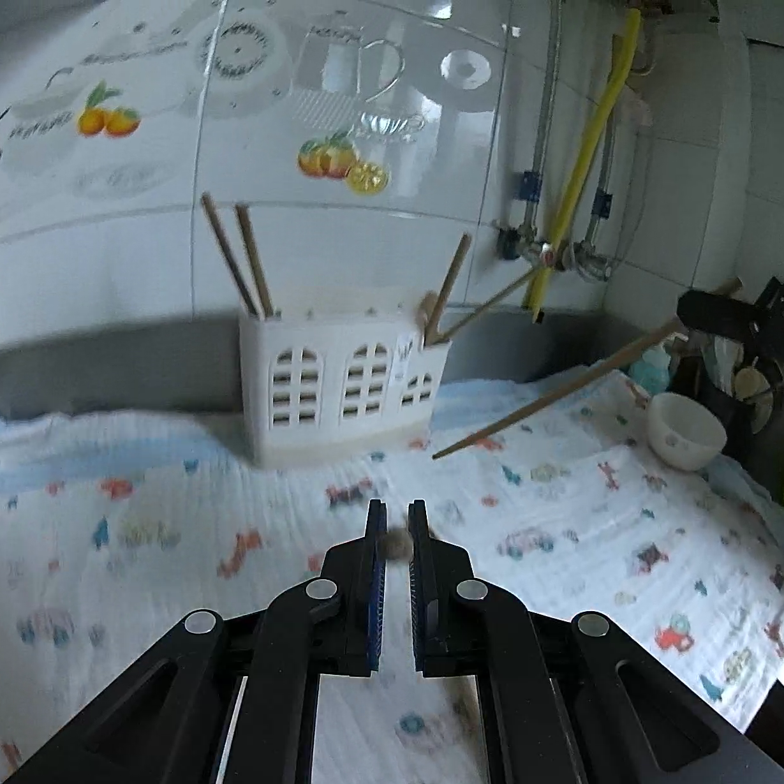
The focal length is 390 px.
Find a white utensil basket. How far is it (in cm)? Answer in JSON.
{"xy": [340, 381], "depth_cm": 31.9}
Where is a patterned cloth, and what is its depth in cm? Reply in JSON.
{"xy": [96, 562], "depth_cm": 20.8}
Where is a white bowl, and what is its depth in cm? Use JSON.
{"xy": [698, 433], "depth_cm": 44.0}
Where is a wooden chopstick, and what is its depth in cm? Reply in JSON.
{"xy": [244, 289], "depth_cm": 25.4}
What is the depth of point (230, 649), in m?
0.06
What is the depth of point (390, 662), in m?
0.20
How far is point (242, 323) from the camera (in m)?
0.27
